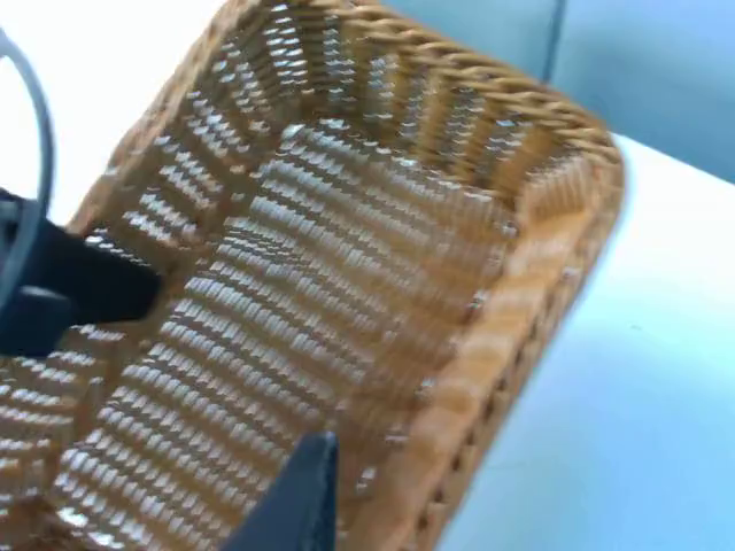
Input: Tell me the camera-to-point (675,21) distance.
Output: 45.3 centimetres
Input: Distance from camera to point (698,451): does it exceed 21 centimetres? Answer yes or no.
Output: yes
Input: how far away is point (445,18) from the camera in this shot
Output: 50.9 centimetres
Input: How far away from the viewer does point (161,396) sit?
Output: 38.4 centimetres
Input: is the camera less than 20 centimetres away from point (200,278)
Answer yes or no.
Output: no
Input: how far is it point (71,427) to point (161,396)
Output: 4.9 centimetres
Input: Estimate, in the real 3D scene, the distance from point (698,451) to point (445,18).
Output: 33.5 centimetres
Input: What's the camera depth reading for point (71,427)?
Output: 38.0 centimetres
